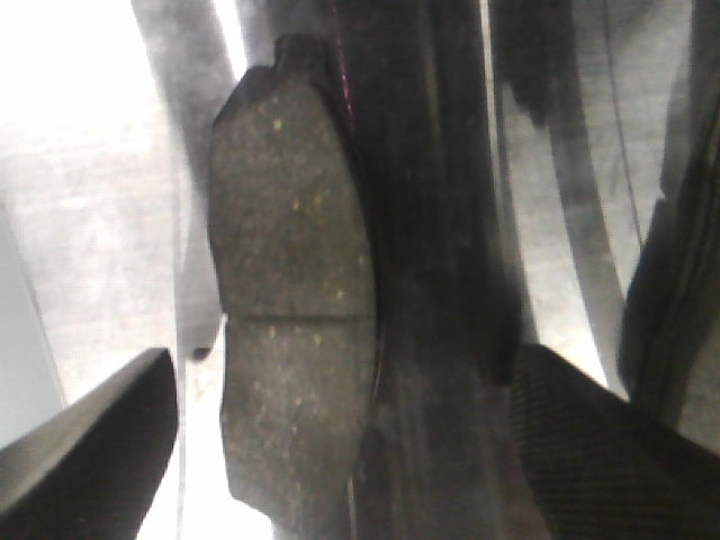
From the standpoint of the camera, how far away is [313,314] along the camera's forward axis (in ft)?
0.399

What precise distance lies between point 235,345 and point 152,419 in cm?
2.6

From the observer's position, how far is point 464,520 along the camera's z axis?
140mm

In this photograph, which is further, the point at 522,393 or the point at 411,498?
the point at 411,498

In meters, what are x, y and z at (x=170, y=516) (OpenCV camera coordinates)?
(-0.045, 0.070, 0.146)

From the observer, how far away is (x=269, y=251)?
12.0cm

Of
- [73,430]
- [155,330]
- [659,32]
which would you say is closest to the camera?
[73,430]

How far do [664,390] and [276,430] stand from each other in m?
0.087

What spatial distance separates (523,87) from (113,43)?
0.084m

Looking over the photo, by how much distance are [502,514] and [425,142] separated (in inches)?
3.68

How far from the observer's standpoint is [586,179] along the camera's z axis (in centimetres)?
11.8

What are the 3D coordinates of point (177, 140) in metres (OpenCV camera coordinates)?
(-0.036, -0.023, 0.120)

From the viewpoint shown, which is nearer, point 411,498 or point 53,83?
point 53,83

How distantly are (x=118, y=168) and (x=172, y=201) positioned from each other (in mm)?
13

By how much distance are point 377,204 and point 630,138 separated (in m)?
0.054

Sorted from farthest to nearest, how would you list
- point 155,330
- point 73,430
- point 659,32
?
point 155,330 → point 659,32 → point 73,430

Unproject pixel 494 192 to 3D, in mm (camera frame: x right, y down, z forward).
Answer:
(33, -12, 122)

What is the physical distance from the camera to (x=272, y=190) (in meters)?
0.116

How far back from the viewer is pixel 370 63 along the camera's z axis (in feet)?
0.374

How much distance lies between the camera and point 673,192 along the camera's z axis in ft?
0.385

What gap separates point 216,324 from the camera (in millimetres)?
131

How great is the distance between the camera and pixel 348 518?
13.9 centimetres

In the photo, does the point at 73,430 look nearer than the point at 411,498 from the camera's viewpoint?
Yes
